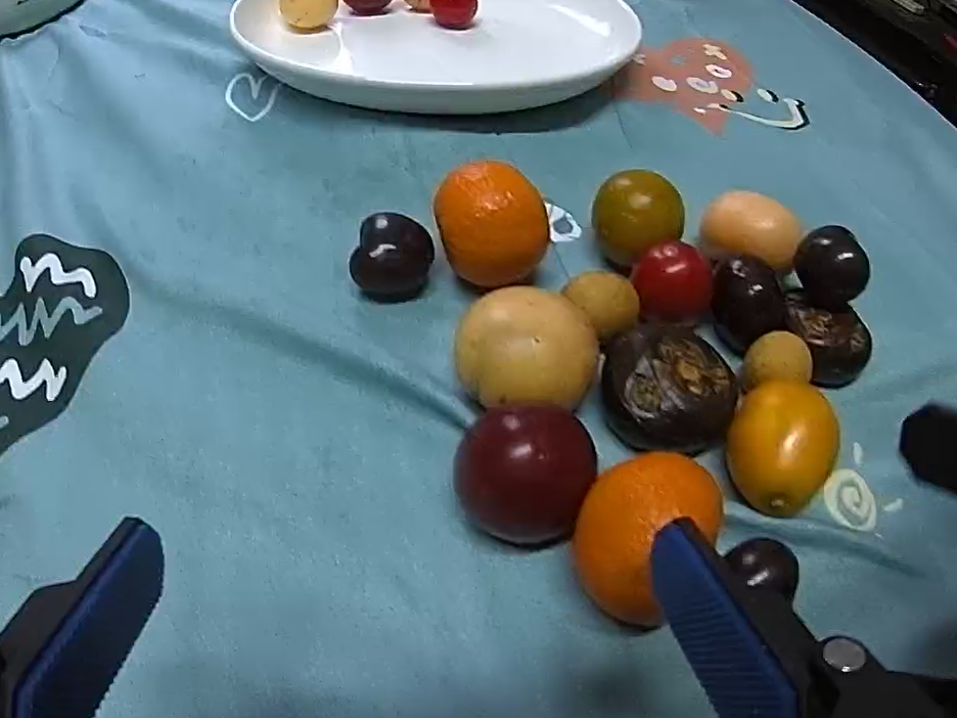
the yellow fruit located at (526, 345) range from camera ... 18 centimeters
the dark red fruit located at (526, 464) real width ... 4 centimeters
